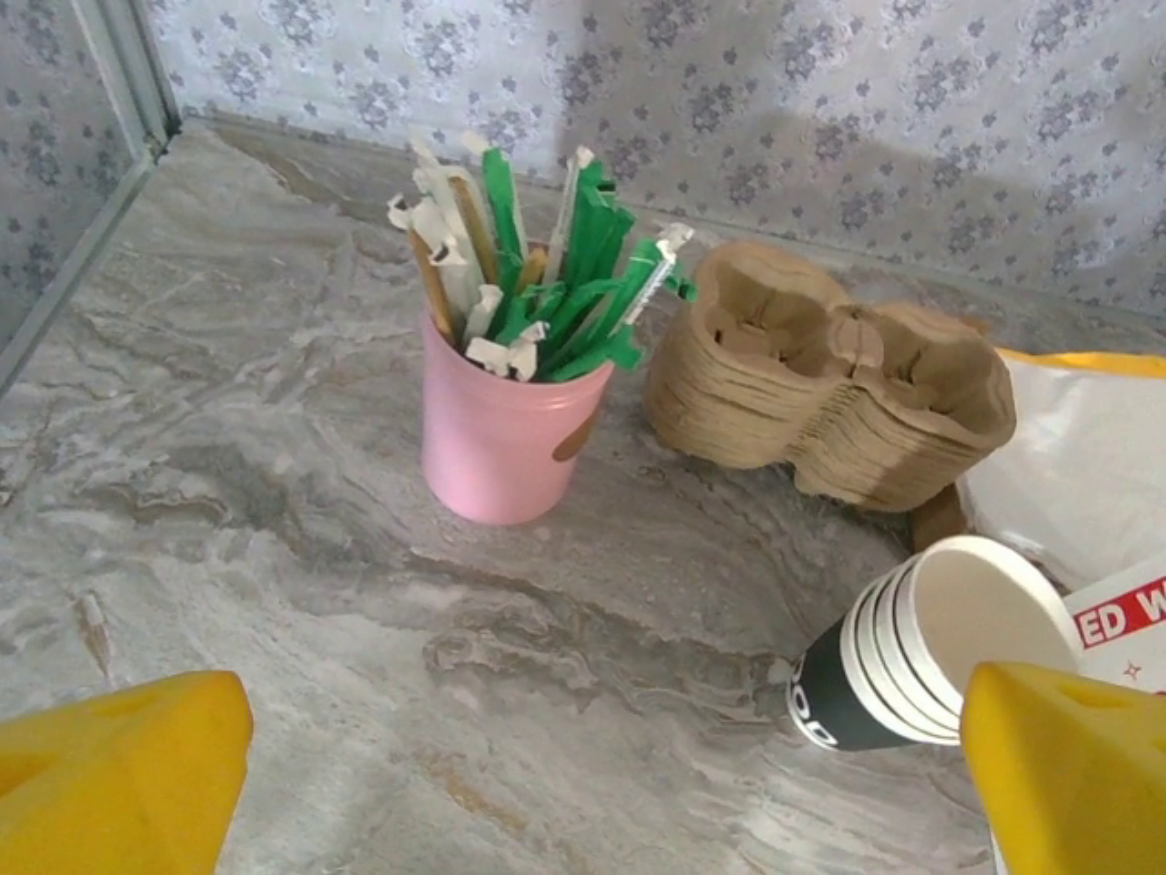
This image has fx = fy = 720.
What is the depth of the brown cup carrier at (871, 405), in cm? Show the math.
True size ≈ 20.2 cm
Endpoints: (671, 327), (988, 452)
Size in pixels = √((988 − 671)² + (452 − 327)²) = 341 px
Distance = focal length × true size / size in pixels = 720 × 20.2 / 341 = 42.7 cm
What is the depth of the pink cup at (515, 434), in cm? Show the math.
True size ≈ 9.4 cm
Endpoints: (423, 411), (578, 451)
Size in pixels = √((578 − 423)² + (451 − 411)²) = 160 px
Distance = focal length × true size / size in pixels = 720 × 9.4 / 160 = 42.3 cm
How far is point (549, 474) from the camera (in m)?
0.435
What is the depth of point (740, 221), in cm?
71.1
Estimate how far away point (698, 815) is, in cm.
40.4
